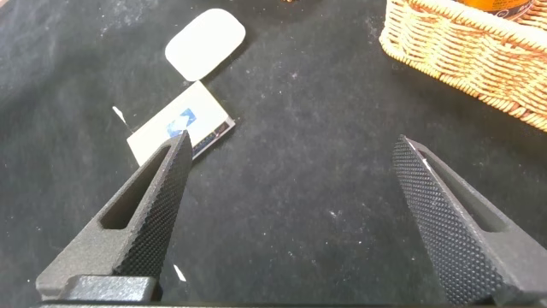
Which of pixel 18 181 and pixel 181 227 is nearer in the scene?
pixel 181 227

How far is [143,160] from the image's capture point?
0.27 metres

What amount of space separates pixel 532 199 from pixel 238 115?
235 millimetres

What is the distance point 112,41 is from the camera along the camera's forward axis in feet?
1.29

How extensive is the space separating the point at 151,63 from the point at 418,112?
309 millimetres

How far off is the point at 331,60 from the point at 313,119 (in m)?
0.07

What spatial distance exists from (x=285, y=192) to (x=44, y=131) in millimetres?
341

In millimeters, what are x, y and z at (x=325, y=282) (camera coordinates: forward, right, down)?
(198, 39, 90)

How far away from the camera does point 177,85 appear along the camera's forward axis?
31.9 centimetres

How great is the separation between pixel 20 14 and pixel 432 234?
734 mm

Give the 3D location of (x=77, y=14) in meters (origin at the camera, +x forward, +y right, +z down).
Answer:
(0.453, -0.320, -0.236)

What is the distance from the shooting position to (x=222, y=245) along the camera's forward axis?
0.23 m

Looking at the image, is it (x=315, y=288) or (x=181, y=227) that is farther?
(x=181, y=227)

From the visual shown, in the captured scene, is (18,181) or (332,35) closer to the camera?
(332,35)

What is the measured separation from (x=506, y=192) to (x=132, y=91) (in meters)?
0.38

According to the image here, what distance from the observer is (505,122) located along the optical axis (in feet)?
0.66

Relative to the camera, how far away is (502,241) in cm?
7.0

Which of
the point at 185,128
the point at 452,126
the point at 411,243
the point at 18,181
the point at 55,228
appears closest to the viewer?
the point at 411,243

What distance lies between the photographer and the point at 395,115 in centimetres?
22.9

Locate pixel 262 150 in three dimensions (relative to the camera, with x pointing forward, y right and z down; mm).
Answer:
(254, -8, -6)

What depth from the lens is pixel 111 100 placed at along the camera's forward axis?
13.59 inches

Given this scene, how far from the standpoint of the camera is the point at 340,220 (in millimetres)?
211

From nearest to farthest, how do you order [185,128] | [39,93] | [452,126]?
[452,126] → [185,128] → [39,93]
